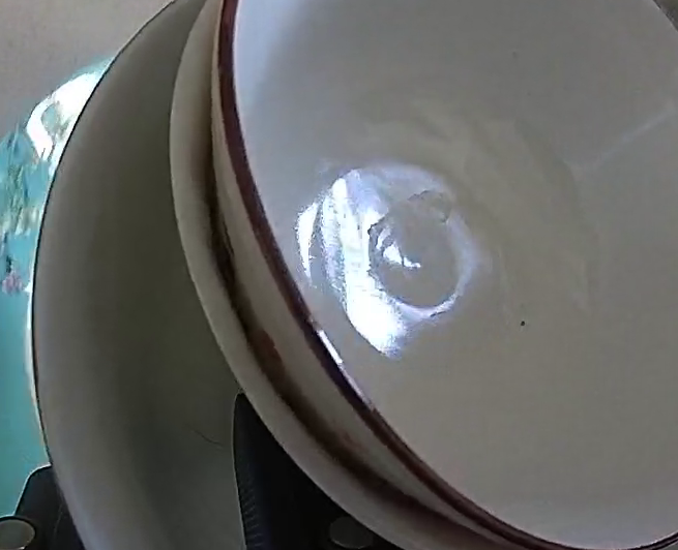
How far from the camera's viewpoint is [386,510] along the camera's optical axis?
0.068 metres

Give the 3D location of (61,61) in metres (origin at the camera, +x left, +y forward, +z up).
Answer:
(0.119, 0.250, 0.096)

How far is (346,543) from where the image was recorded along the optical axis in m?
0.074

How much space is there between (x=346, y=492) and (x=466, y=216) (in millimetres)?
71

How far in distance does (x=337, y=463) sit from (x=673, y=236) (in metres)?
0.093

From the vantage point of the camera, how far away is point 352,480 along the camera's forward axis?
68 millimetres

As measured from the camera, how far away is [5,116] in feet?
0.760

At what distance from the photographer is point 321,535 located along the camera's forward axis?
2.99 inches

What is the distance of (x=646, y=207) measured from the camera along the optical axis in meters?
0.124

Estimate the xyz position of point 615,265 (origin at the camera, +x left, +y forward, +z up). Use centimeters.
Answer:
(-6.0, 12.8, 0.2)

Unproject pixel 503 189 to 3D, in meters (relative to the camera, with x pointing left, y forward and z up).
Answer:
(-0.034, 0.126, 0.017)

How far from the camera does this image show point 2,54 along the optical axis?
0.239 m

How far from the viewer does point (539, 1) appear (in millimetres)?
114

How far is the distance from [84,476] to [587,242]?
0.353 feet

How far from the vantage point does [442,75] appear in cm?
11.8
